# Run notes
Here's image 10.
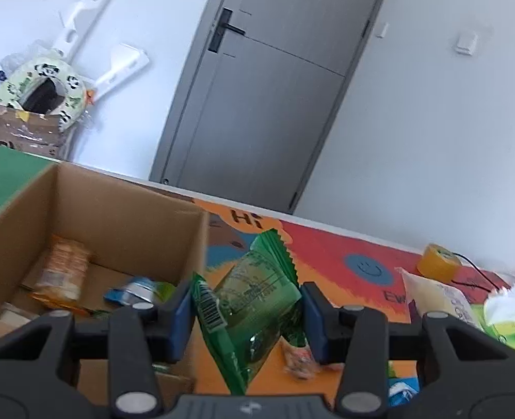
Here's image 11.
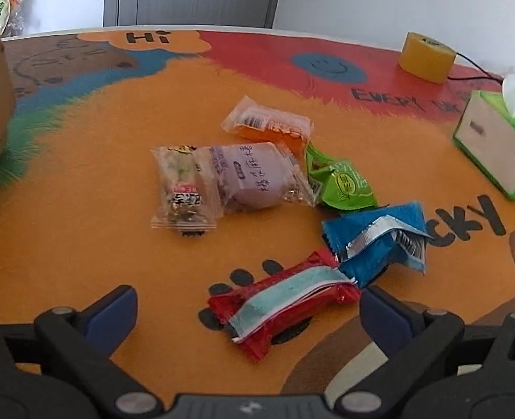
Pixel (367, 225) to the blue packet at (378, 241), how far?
1.1 cm
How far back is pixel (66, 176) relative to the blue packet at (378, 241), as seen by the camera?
3.0 cm
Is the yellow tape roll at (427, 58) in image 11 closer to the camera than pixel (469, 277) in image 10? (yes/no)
yes
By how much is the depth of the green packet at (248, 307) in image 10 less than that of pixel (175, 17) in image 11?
158.2 cm
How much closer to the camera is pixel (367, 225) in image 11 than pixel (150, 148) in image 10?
178.8 cm
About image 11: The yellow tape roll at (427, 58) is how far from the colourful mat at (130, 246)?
47.3 cm
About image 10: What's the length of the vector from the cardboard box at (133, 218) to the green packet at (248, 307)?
24.6 cm
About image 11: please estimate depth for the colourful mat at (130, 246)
18.8 cm
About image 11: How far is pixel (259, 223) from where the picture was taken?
21.8 cm
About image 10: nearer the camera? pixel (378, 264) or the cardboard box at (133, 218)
the cardboard box at (133, 218)
